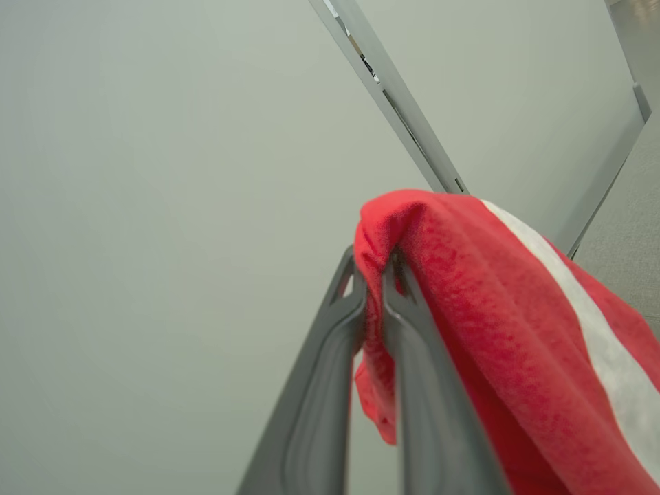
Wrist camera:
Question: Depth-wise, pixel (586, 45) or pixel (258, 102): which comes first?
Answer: That's pixel (258, 102).

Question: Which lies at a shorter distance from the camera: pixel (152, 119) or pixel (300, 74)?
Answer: Pixel (152, 119) is nearer.

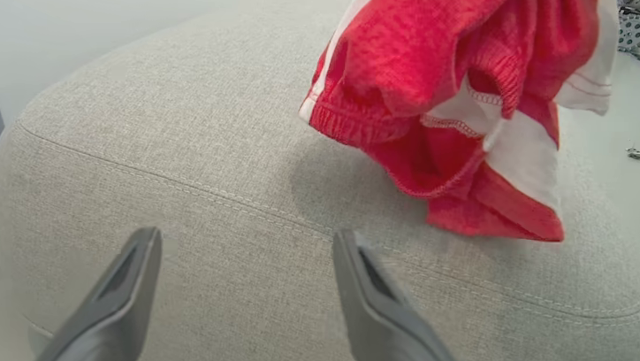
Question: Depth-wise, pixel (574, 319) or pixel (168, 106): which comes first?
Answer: That's pixel (574, 319).

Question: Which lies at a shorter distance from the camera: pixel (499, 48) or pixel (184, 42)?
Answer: Pixel (499, 48) is nearer.

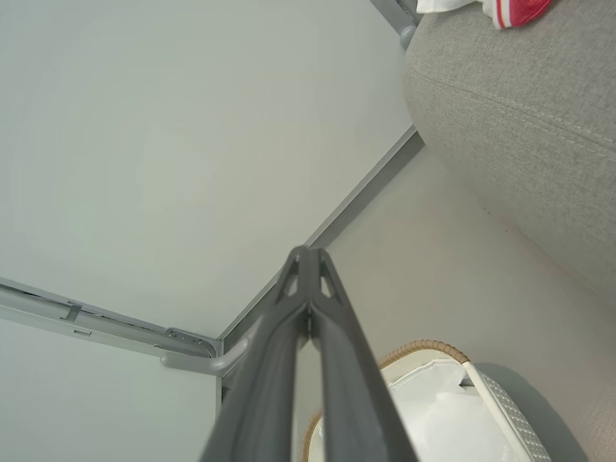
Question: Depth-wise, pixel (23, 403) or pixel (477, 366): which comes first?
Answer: That's pixel (477, 366).

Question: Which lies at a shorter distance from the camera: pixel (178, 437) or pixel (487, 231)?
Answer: Pixel (487, 231) is nearer.

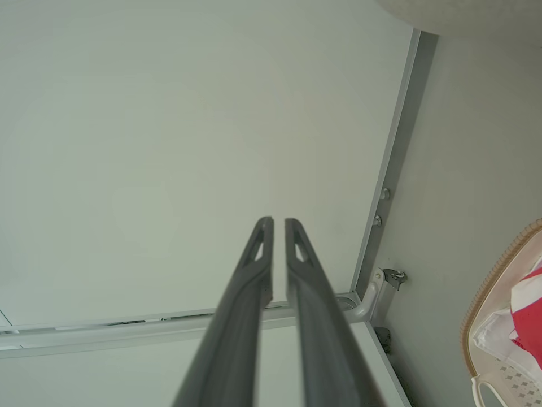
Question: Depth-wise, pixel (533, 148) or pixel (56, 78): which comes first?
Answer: That's pixel (533, 148).

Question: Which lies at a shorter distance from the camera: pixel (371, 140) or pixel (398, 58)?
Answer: Pixel (398, 58) is nearer.

